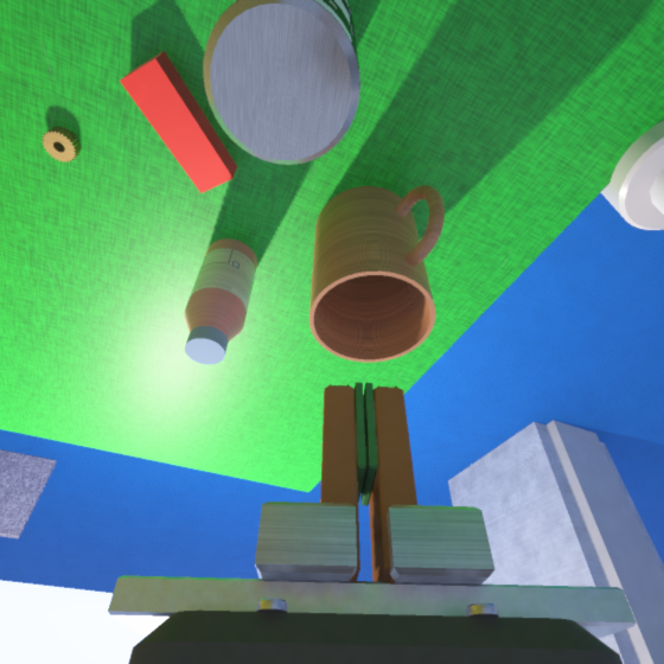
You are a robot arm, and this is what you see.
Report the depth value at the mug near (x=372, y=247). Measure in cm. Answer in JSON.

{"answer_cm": 28.9}

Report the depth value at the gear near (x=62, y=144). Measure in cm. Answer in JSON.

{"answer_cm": 31.8}

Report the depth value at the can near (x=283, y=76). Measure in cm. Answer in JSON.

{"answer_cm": 19.6}

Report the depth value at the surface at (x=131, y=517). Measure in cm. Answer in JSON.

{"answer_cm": 244.5}

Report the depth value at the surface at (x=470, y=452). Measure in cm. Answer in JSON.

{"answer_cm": 187.4}

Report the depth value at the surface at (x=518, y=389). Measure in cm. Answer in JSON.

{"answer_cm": 154.8}

